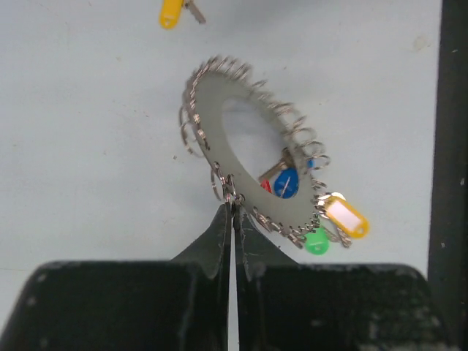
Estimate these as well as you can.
**Question:** If arms enter from the left and right edges of the photo and the nearer arm always does the grasp, should the left arm take the yellow tag at 348,219?
**Answer:** No

**Question:** Splitting the image down the middle, would the left piece hold less or more of the yellow tag at 348,219 than the right piece?
**Answer:** Less

